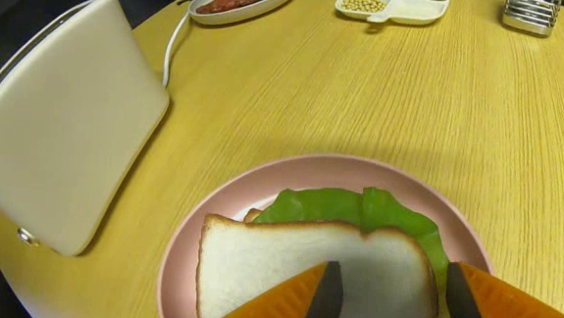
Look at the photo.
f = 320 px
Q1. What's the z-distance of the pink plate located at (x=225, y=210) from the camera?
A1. Approximately 218 millimeters.

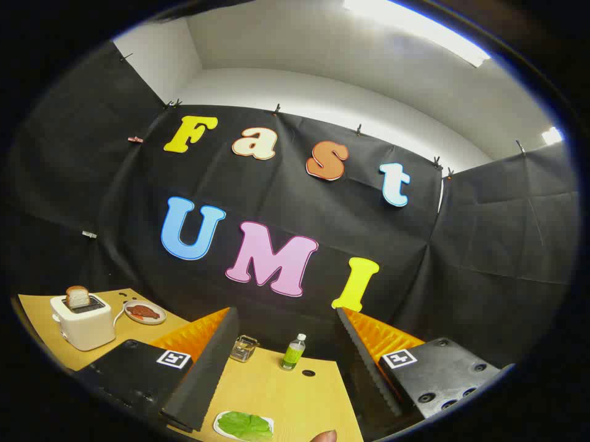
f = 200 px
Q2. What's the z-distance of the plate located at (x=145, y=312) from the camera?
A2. Approximately 583 millimeters.

